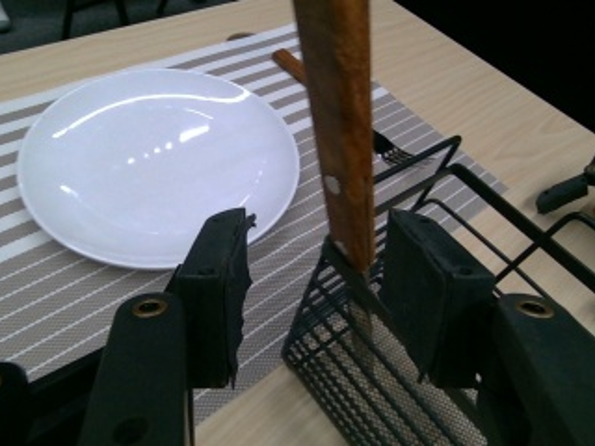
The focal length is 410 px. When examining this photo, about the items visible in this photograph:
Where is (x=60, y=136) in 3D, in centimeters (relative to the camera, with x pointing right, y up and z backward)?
(-17.9, 6.5, -29.8)

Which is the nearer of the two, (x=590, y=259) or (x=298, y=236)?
(x=298, y=236)

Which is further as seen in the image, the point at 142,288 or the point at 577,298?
the point at 577,298

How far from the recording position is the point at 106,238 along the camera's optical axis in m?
0.259

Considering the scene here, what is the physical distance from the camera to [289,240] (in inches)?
11.50

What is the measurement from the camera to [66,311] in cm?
23.5

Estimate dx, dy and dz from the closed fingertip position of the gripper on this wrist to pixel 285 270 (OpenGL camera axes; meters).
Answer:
(-0.014, -0.025, -0.164)

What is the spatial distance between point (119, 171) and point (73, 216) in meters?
0.050

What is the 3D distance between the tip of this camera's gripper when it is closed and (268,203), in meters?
0.183

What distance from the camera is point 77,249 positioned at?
0.241 meters

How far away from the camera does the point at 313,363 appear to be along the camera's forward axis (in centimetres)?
22.8

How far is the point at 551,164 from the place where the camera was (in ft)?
1.304

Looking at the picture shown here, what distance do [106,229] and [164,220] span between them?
1.49 inches

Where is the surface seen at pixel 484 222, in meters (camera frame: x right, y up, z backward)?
(0.154, 0.001, -0.337)

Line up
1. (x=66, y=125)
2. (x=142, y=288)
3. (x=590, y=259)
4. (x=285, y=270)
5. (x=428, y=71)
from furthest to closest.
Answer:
(x=428, y=71) → (x=590, y=259) → (x=66, y=125) → (x=285, y=270) → (x=142, y=288)

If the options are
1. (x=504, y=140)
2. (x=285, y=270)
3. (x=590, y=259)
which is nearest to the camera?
(x=285, y=270)

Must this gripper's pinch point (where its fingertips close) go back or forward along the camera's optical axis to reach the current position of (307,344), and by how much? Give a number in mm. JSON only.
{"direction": "forward", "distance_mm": 122}

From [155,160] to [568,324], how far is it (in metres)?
0.294

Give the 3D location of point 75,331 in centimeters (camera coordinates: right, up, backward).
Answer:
(-12.9, -6.3, -23.0)

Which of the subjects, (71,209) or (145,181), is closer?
(71,209)

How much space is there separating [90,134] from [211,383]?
0.951 feet

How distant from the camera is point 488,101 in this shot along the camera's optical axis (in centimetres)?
44.3

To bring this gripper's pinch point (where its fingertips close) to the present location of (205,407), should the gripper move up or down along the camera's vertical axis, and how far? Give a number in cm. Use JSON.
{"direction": "down", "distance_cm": 9.4}

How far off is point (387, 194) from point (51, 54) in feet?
1.098

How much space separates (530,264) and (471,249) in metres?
0.048

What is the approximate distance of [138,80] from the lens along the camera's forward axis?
1.120ft

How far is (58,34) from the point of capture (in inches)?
54.80
